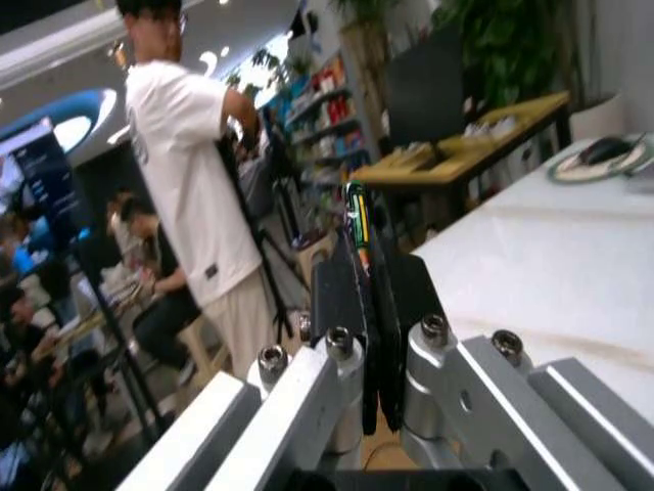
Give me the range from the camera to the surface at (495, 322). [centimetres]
About 55.3 centimetres
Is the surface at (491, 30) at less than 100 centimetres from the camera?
No
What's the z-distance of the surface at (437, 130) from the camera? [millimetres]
About 1520 millimetres
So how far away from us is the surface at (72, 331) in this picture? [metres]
About 2.123 metres
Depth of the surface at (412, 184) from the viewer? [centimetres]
About 164.7 centimetres
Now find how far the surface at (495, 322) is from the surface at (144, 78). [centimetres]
About 112.3 centimetres
